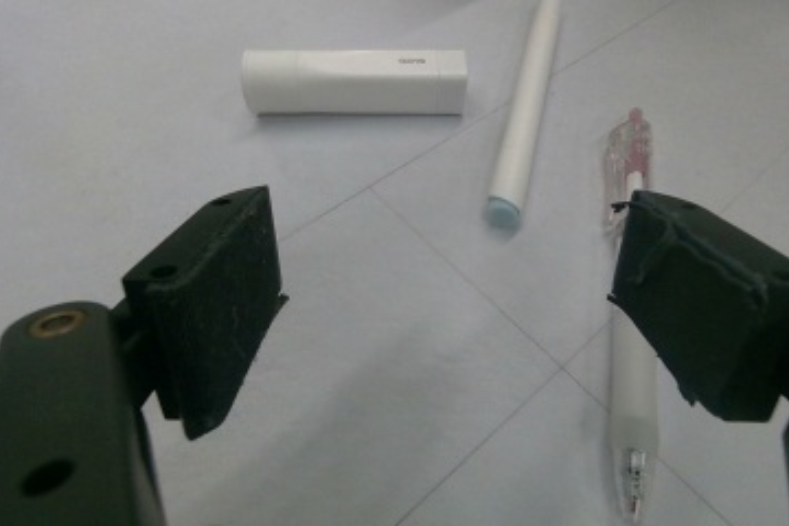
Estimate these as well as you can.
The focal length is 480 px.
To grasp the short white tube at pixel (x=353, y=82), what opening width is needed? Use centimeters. 2.4
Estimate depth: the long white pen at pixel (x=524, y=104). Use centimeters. 19.3
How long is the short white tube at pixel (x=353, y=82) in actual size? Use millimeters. 89
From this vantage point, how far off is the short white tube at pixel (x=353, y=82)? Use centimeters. 18.8
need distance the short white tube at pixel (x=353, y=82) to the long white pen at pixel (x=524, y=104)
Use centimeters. 6.9
